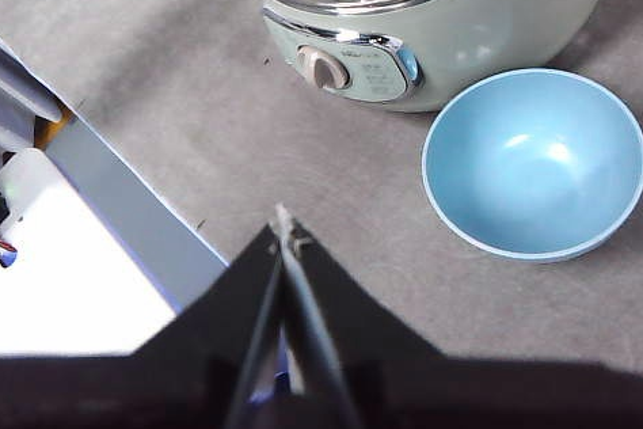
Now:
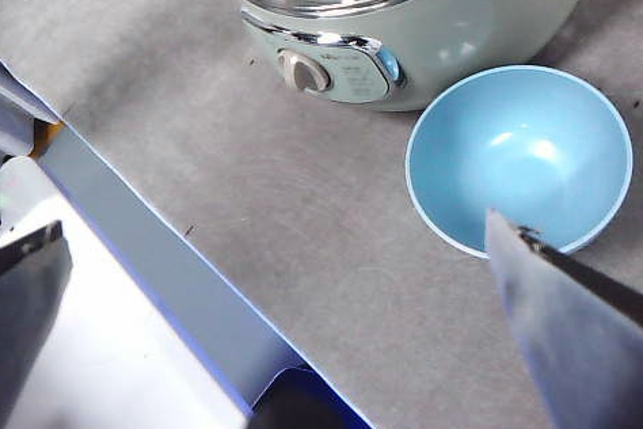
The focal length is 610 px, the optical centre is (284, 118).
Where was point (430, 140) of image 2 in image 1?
[447, 140]
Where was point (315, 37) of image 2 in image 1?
[335, 34]
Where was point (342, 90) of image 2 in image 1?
[361, 88]
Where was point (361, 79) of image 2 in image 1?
[381, 77]
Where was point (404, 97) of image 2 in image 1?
[421, 97]
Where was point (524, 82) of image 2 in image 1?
[541, 85]
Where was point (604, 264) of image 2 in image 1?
[614, 265]
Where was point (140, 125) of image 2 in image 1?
[153, 120]
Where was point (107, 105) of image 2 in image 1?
[121, 99]
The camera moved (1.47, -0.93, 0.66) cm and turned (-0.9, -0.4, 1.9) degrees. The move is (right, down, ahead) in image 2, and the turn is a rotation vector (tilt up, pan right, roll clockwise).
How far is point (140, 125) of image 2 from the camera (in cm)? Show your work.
Same point in image 1: (153, 120)
Lens distortion: small
With the camera's turn undone = (153, 120) rotated by (0.9, 0.4, -1.9) degrees = (157, 115)
Disparity in x = 157 - 140 = 17 px
Pixels from centre = 157 - 284 = -127 px
Depth = (focal length × move right - pixels from centre × move ahead) / disparity = (610 × 1.47 - (-127) × 0.66) / 17 = (896.7 - (-83.82)) / 17 = 980.52 / 17 = 57.7 cm
